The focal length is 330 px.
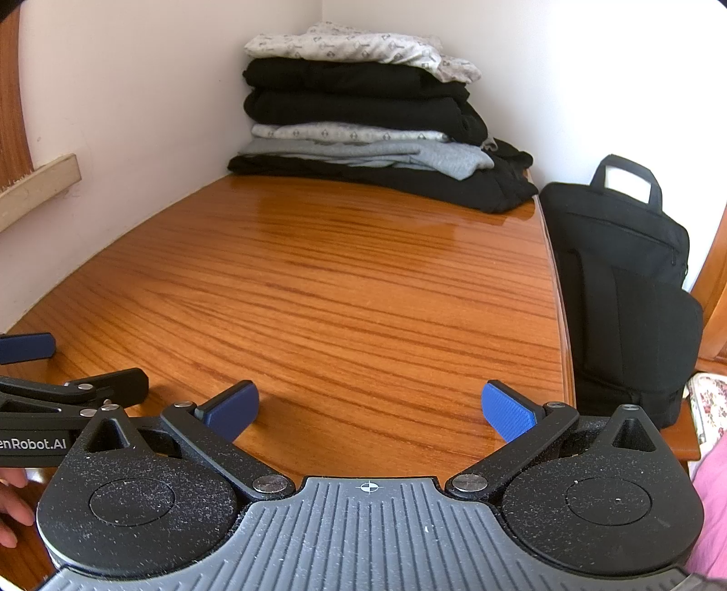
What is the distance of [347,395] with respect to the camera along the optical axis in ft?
0.524

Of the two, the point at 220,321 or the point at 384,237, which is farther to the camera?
the point at 384,237

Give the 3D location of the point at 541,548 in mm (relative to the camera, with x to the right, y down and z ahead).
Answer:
(27, 38, 39)

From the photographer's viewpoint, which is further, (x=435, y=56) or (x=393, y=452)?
(x=435, y=56)

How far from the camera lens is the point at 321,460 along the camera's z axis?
13.2 centimetres

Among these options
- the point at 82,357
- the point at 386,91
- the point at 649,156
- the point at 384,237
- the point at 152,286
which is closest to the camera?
the point at 82,357

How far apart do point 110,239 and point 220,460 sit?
35.4 cm

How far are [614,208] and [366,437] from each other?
685mm

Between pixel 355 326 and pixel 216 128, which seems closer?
pixel 355 326

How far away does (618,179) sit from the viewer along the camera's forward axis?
565 millimetres

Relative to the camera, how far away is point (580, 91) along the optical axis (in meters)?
0.487

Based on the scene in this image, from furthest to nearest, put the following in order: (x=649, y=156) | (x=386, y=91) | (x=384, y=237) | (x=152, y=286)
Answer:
1. (x=649, y=156)
2. (x=386, y=91)
3. (x=384, y=237)
4. (x=152, y=286)

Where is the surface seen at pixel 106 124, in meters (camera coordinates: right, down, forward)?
(-0.276, -0.186, 0.235)

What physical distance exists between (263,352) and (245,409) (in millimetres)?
66

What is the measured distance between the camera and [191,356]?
0.175m

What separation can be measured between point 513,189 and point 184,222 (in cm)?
37.4

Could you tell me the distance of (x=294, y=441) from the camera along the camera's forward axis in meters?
0.139

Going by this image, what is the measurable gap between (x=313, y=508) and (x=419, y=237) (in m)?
0.261

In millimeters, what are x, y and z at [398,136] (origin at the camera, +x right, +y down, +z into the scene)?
(32, -218, 405)

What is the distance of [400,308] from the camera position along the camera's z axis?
213 millimetres

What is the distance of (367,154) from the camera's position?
39.5 centimetres

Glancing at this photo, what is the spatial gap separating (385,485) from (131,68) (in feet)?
1.408

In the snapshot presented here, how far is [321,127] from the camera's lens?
43.3 centimetres
